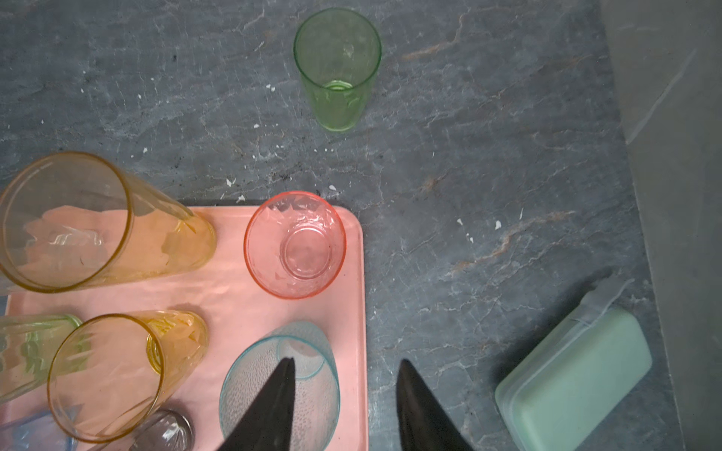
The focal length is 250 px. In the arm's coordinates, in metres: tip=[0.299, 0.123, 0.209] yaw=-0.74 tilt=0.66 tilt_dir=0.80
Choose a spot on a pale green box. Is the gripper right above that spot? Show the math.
Pale green box: at (574, 375)
Spot straight below the gripper: (338, 308)
Gap right in the picture ≈ 0.226 m
Gap up in the picture ≈ -0.055 m
Picture right, in the arm's axes = (cos(yaw), sin(yaw)) = (cos(-0.74), sin(-0.74)) = (0.738, -0.674)
Picture up, in the arm's axes = (-sin(yaw), cos(yaw)) = (0.674, 0.738)
Move = gap right × picture right + gap up × picture up = 0.226 × (0.738, -0.674) + (-0.055) × (0.674, 0.738) = (0.130, -0.193) m
Target = tip + move = (0.299, 0.123) + (0.130, -0.193) = (0.429, -0.070) m
Distance to move = √(0.130² + (-0.193)²) = 0.233 m
Lined up (within 0.02 m)? 0.233 ≥ 0.02, so no
